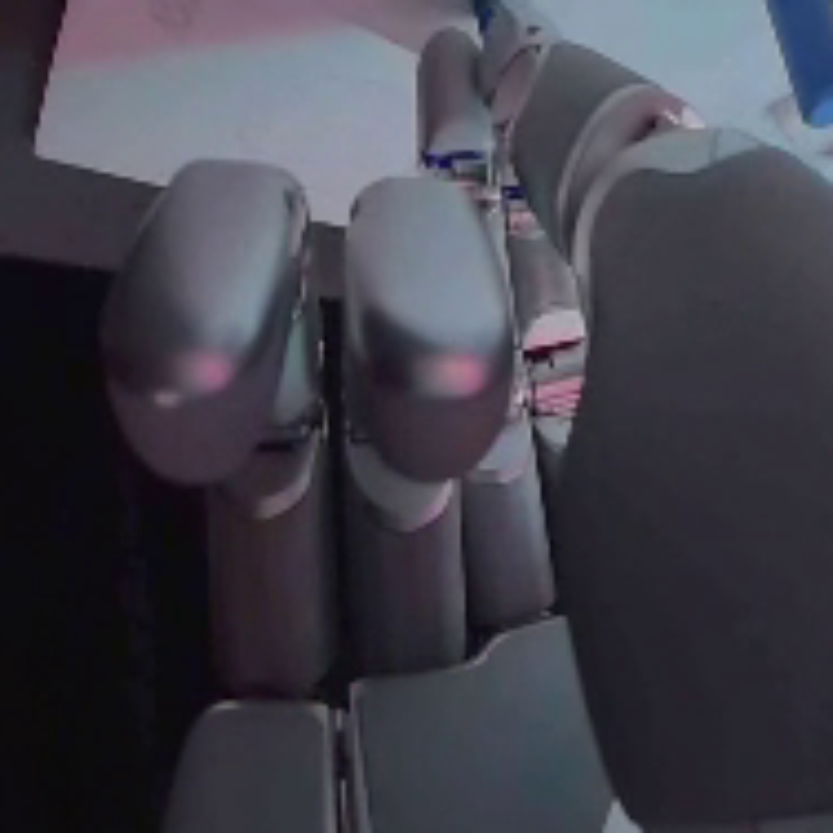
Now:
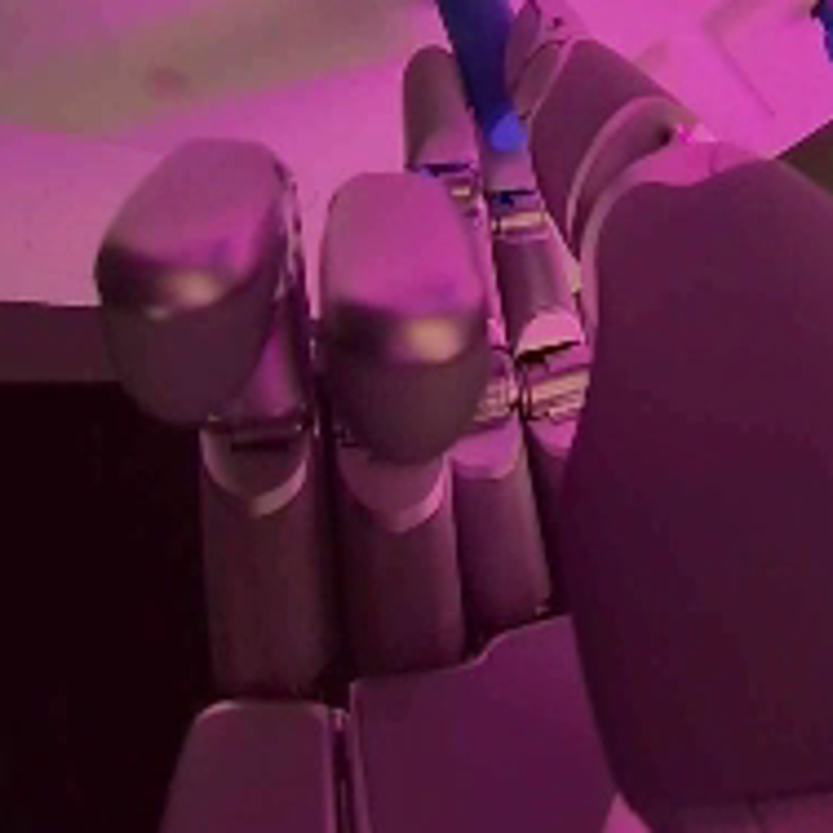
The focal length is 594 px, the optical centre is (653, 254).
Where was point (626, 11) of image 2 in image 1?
out of view
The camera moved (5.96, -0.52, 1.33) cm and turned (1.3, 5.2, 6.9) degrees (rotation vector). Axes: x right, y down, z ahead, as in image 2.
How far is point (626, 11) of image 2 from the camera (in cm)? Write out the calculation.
Match in image 1: out of view, so can't triangulate
Estimated depth ≈ 19.5 cm
